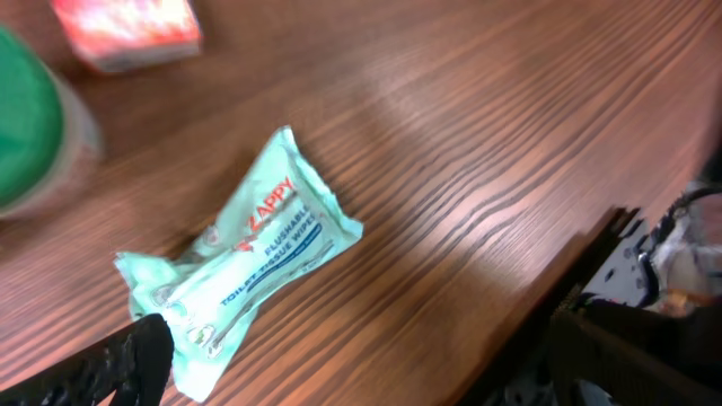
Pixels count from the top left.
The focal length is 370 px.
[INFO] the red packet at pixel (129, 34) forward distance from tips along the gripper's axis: 11 centimeters
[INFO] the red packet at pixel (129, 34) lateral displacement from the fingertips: 10 centimeters to the left
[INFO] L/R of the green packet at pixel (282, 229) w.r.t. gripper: left
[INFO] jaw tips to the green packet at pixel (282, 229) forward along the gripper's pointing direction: 8 centimeters
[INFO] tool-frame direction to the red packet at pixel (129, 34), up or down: up
